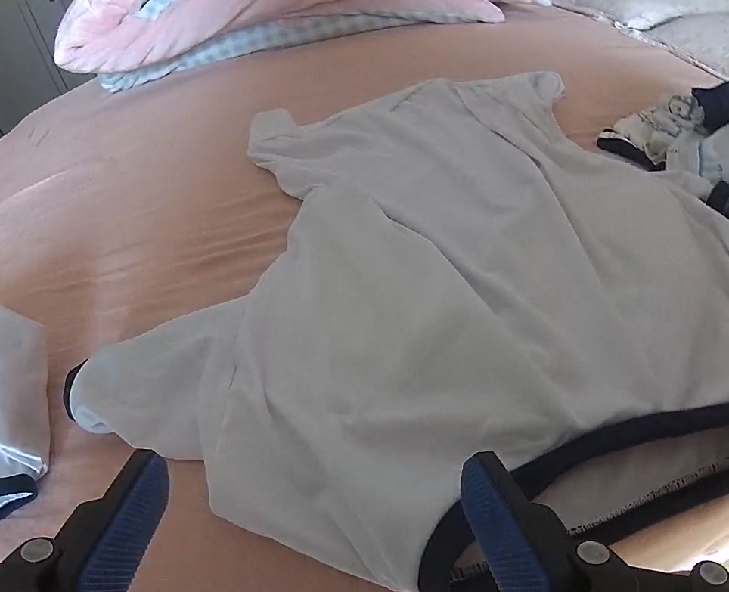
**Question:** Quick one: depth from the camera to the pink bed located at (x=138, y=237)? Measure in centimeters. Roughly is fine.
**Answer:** ~39 cm

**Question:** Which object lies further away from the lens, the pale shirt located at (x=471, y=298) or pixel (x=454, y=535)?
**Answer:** the pale shirt located at (x=471, y=298)

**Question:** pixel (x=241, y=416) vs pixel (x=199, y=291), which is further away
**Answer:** pixel (x=199, y=291)

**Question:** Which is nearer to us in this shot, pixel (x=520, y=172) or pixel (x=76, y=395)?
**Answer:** pixel (x=76, y=395)

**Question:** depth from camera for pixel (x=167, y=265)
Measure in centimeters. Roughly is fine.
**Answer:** ~34 cm

